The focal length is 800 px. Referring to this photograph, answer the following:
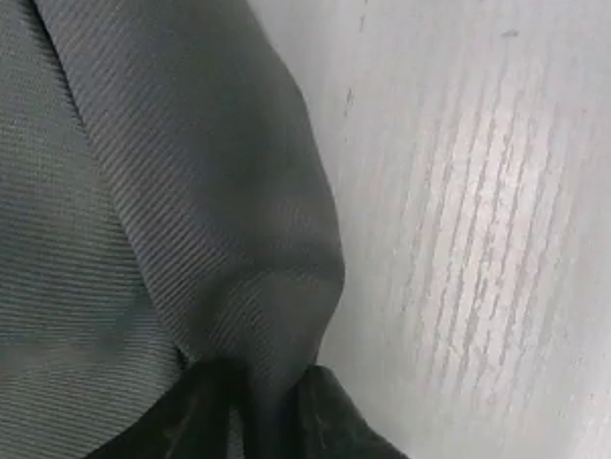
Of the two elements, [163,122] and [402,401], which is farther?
[402,401]

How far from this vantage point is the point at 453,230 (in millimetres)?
143

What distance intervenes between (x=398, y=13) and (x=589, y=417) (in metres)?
0.086

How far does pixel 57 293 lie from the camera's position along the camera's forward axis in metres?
0.142

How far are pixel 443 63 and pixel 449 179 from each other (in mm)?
20

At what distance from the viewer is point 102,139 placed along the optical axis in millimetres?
130

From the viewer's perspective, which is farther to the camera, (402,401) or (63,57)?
(402,401)

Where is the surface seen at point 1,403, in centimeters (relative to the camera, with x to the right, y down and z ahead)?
(-5.8, 3.3, 14.8)

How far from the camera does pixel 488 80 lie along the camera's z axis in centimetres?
13.5

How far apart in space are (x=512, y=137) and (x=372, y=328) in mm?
42

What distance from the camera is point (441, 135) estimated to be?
0.137 m

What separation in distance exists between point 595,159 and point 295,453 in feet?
0.242

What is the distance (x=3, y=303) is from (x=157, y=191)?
0.126 feet

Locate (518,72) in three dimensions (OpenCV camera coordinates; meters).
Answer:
(0.035, -0.026, 0.134)

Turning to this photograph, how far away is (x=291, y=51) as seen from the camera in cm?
13.3

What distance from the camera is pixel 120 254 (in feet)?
0.460

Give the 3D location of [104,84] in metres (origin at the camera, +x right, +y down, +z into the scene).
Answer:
(-0.032, -0.023, 0.127)

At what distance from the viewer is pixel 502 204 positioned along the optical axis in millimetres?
141

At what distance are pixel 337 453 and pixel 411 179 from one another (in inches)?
2.32

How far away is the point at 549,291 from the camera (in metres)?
0.146
